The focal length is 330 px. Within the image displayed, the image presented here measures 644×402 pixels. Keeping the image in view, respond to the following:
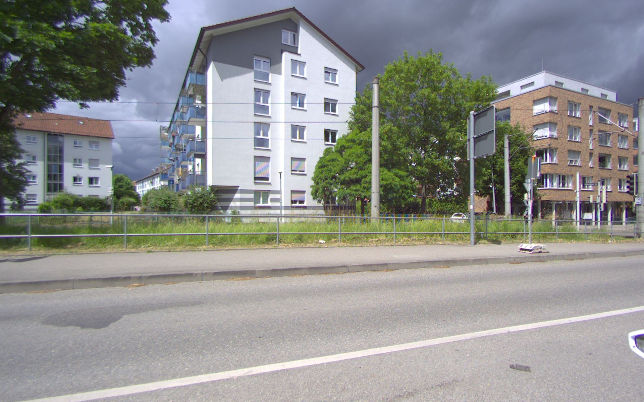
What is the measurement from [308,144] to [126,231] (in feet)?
68.7

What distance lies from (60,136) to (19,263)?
55960mm

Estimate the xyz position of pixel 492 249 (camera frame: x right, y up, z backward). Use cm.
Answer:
(500, -132, -980)

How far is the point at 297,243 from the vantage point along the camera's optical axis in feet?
32.9

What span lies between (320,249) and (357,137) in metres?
17.6

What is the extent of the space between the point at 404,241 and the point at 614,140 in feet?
162

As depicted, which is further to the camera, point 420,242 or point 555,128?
point 555,128

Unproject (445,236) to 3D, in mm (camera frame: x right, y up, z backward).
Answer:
(4734, -1220, -12862)

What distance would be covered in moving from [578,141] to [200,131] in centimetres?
4279

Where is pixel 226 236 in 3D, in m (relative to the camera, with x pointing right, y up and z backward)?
(-3.03, -0.97, -10.22)

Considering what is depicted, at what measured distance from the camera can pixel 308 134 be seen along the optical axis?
95.2ft

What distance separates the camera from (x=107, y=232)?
8433 mm

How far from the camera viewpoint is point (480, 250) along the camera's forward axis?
952cm

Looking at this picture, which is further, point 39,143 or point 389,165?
point 39,143

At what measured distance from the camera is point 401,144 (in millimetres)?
25233

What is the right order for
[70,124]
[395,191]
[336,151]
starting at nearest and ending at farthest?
[395,191]
[336,151]
[70,124]

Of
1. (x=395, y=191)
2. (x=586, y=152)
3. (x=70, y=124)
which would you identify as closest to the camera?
(x=395, y=191)

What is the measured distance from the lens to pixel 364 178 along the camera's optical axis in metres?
23.4

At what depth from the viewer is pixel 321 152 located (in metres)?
27.0

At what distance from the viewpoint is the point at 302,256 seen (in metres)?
7.92

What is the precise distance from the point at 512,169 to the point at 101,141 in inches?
2283

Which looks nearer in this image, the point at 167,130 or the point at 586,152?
the point at 586,152

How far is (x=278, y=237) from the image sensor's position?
35.0ft
